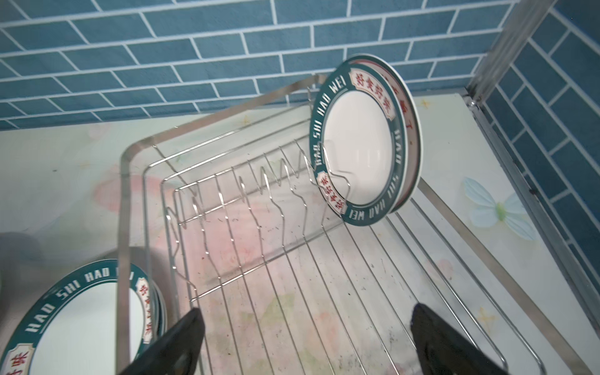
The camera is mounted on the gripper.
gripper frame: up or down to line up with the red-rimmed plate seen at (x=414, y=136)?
up
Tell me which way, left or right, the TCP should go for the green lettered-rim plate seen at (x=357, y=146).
right
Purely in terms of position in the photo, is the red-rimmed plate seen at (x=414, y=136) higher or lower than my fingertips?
higher
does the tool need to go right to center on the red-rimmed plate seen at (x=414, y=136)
yep
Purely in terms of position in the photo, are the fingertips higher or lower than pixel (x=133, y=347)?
higher
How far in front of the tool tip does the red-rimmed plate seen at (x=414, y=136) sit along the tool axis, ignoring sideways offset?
13.2 centimetres
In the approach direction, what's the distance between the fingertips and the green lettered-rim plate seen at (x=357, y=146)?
20.9 centimetres
